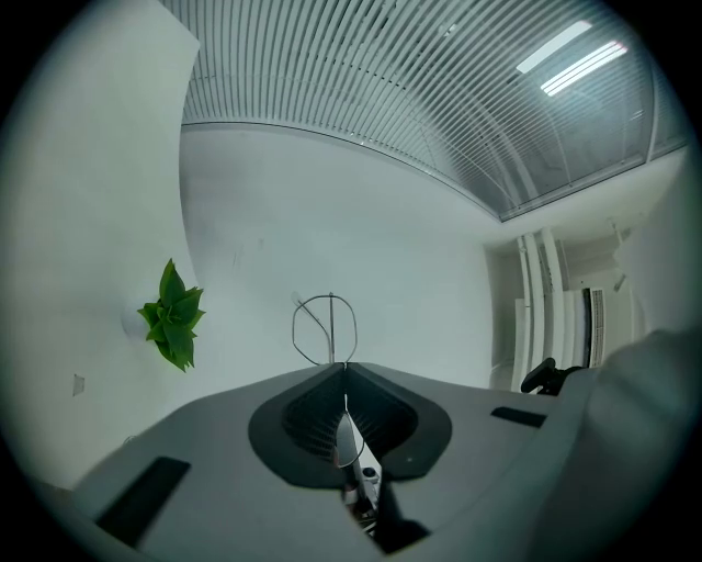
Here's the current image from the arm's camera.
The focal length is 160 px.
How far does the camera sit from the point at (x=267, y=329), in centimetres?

53.5 centimetres

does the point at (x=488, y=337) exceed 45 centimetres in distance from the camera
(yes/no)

yes

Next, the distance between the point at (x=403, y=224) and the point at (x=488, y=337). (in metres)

1.196 metres

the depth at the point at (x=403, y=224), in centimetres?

84.9 centimetres

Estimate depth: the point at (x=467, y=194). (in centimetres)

71.4 centimetres

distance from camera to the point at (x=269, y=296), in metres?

0.556 metres

